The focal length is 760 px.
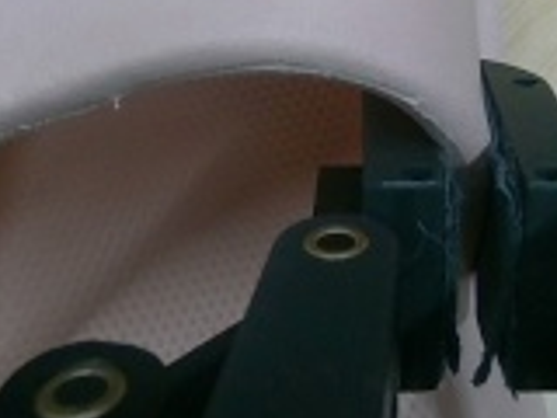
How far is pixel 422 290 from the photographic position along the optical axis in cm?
8.7

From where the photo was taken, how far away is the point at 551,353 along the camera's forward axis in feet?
0.28

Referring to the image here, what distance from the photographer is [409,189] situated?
0.08 meters

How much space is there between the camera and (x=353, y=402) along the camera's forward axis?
59 mm

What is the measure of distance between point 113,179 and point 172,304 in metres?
0.03

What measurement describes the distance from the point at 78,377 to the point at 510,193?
0.05 meters

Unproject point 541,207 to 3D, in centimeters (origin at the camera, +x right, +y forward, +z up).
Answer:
(2.9, 7.9, 0.0)

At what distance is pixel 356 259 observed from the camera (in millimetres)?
76

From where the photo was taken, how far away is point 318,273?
2.95 inches

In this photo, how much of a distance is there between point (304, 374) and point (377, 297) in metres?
0.01

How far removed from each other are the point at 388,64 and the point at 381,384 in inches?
1.68

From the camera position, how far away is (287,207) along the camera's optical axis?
0.17 meters

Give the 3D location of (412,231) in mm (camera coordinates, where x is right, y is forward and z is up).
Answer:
(15, 85, -3)

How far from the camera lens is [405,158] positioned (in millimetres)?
89

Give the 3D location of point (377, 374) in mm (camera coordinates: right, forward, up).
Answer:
(8, 62, -13)

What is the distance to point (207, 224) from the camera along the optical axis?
169 millimetres
